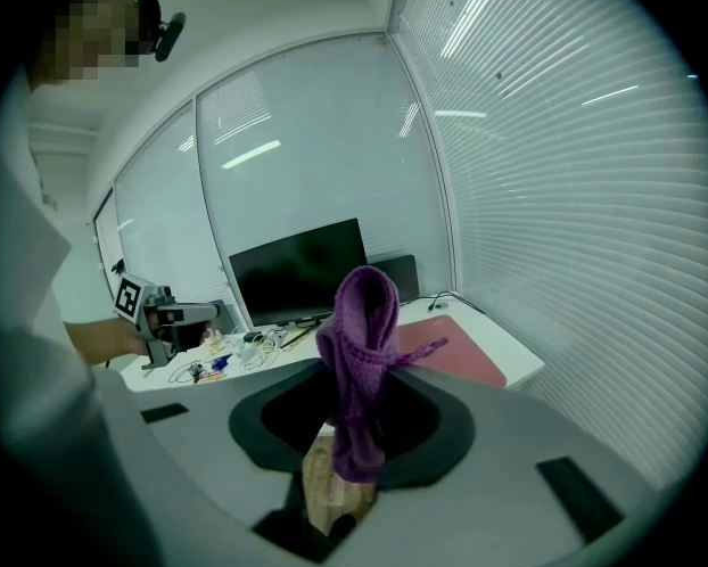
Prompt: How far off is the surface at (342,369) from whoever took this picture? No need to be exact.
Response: Approx. 9 centimeters.

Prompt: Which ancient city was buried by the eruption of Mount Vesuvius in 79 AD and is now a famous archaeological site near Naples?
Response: The city was Pompeii.

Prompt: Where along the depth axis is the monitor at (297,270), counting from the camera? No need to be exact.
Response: Approx. 69 centimeters.

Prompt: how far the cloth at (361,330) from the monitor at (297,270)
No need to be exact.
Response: Approx. 65 centimeters.

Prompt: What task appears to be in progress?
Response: Handling a cloth with a gripper

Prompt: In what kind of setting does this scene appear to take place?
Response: An office with glass partitions

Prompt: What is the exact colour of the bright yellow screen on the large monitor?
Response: Black

